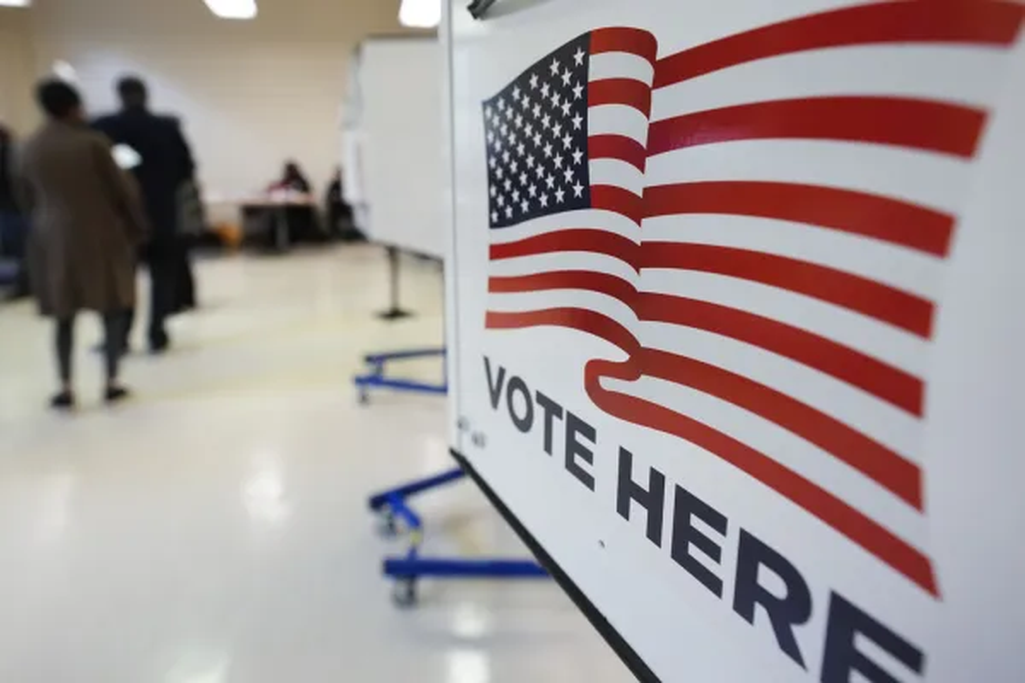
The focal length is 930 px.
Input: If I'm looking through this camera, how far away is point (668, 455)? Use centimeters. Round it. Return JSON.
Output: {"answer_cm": 199}
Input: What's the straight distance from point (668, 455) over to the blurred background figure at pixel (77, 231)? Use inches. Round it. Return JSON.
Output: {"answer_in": 150}
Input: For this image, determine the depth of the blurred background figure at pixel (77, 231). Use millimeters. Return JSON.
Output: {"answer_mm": 4721}
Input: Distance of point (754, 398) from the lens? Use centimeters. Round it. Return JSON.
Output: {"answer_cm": 185}
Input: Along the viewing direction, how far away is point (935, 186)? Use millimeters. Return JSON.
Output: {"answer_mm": 1645}
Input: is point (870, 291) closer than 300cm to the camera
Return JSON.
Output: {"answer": true}
